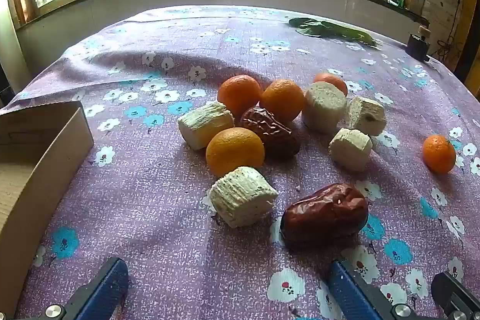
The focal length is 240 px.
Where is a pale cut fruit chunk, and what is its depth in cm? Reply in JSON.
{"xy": [243, 197], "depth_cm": 11.0}
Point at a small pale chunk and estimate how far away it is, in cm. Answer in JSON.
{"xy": [349, 149], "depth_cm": 13.7}
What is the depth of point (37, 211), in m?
0.109
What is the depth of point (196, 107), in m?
0.195
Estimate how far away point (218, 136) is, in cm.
13.2
